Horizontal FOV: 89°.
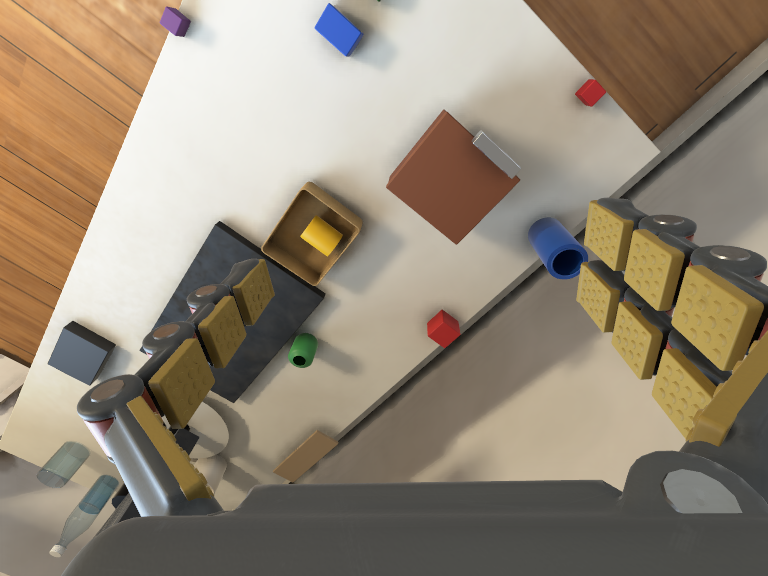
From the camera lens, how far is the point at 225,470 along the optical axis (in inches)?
46.81

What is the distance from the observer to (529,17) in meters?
0.586

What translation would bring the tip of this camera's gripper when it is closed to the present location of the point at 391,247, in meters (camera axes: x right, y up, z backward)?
(0.000, 0.071, -0.619)

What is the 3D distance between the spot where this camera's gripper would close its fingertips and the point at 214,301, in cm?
8.2

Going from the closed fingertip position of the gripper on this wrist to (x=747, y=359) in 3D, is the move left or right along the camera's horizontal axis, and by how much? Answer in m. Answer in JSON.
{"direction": "right", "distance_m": 0.048}

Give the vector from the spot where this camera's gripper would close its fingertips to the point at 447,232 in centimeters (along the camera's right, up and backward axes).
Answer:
(9.0, 8.2, -48.2)

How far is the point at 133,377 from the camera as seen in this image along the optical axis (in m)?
0.104

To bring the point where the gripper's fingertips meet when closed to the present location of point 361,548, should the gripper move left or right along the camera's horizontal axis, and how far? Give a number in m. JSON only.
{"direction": "left", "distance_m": 0.018}

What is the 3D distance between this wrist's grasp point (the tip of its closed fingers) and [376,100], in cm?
57.6

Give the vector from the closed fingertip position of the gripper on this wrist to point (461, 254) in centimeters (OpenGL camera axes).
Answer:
(14.0, 5.7, -61.6)

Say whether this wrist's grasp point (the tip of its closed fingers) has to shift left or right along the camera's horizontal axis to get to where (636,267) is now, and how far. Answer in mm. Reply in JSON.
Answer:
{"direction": "right", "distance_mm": 63}

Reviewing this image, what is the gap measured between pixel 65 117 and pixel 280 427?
138.1 centimetres

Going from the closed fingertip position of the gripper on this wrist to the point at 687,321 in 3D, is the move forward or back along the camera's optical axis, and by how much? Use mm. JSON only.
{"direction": "back", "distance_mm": 68}

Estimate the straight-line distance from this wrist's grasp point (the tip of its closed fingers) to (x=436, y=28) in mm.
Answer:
586

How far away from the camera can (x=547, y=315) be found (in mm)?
1341

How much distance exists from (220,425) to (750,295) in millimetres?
1149

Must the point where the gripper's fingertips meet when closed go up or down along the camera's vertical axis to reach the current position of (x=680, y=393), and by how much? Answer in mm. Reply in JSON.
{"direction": "down", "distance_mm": 38}

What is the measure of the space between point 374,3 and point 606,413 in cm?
98.6

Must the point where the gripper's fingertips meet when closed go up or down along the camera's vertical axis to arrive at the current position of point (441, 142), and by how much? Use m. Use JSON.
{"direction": "up", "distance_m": 0.206}

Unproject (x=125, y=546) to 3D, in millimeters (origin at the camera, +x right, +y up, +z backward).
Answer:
(-31, -31, -48)
